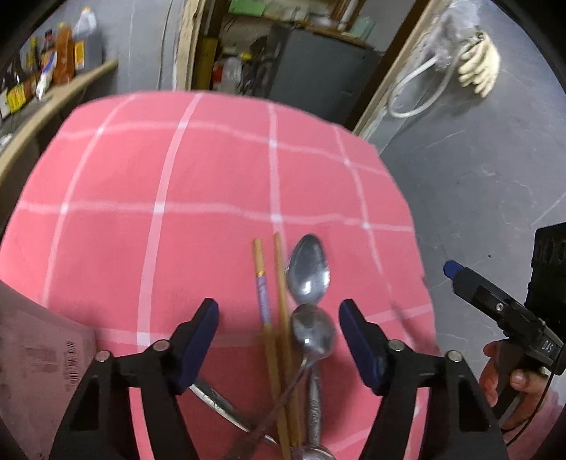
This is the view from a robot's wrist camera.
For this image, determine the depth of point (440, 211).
53.7 centimeters

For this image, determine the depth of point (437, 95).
43.1 centimeters

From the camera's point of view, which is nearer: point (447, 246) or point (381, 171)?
point (381, 171)

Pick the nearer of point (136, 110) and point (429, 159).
point (136, 110)

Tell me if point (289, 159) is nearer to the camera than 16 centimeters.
no

